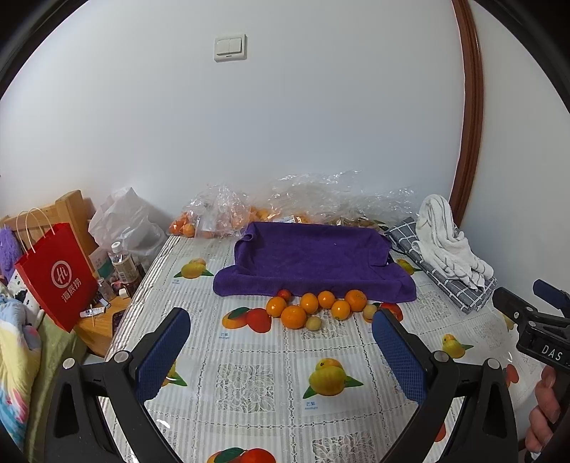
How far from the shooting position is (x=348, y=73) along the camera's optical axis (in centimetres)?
44.0

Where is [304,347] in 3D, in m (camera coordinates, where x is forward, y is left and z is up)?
(0.308, -0.035, -0.153)

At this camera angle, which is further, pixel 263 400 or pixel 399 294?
pixel 399 294

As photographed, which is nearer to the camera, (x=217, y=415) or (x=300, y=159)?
(x=217, y=415)

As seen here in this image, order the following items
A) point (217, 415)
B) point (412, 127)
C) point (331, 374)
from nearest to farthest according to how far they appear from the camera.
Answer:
point (217, 415), point (331, 374), point (412, 127)

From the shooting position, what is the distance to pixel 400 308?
1.201 ft

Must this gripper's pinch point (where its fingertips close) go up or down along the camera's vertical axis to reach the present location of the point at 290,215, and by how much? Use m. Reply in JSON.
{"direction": "up", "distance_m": 0.118}

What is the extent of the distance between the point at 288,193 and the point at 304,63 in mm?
378

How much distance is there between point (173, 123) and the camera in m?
0.508

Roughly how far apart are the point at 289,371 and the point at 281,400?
47 millimetres

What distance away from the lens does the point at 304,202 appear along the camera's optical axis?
0.585 meters

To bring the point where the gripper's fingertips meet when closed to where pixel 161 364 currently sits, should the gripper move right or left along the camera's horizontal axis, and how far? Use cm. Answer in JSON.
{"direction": "left", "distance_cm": 5.1}

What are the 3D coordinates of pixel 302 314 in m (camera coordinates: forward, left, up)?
(0.333, -0.033, -0.106)

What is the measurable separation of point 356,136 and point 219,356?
62.4 centimetres

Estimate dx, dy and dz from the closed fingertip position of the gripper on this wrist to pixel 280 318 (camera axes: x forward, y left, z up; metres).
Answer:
(0.207, 0.001, -0.080)

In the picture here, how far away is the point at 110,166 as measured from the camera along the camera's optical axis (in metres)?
0.555

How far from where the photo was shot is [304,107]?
50.4cm

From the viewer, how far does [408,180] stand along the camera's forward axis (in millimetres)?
611

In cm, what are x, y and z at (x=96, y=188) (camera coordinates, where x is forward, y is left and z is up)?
(59.0, 70.3, 22.5)

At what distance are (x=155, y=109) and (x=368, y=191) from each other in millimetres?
671

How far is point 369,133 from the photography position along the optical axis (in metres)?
0.537

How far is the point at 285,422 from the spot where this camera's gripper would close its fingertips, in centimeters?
19.8

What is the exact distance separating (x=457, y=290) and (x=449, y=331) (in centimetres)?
10.5

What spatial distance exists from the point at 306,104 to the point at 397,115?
0.279 metres

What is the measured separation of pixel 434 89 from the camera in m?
0.429

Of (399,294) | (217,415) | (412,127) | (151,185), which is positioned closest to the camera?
(217,415)

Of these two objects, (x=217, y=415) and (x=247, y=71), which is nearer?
(x=217, y=415)
